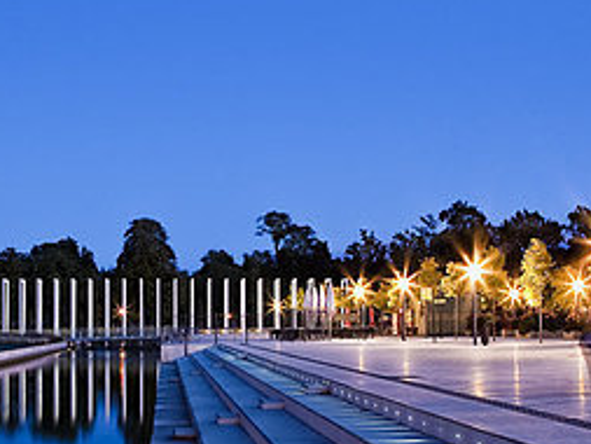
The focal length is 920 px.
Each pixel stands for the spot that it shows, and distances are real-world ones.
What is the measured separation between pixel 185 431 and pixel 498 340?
32.1m

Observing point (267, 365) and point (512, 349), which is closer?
point (267, 365)

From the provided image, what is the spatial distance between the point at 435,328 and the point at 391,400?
143 ft

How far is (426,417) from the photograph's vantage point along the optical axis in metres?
9.23

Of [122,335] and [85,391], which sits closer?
[85,391]

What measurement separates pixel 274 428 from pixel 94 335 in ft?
221

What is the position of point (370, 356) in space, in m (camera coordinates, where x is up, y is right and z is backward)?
(-3.60, 1.95, -24.91)

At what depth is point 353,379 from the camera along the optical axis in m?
14.3

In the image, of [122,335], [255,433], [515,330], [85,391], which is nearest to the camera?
[255,433]

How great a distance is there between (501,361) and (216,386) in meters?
6.74

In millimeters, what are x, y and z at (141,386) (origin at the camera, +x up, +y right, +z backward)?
(-5242, -4897, -28771)

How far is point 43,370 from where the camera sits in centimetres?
3724

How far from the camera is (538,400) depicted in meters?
10.7

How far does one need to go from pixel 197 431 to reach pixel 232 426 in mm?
721

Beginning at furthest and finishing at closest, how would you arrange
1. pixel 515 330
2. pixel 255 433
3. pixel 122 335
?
pixel 122 335
pixel 515 330
pixel 255 433

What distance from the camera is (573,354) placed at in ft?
88.0

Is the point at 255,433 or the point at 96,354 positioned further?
the point at 96,354

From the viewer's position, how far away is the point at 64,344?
5950 cm

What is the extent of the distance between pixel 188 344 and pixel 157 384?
2032cm

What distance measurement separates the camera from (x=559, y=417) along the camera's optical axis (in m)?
8.84

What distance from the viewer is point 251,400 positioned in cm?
1520

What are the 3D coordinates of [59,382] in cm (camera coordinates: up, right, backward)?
(-547, -804, -3059)

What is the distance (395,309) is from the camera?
205 ft
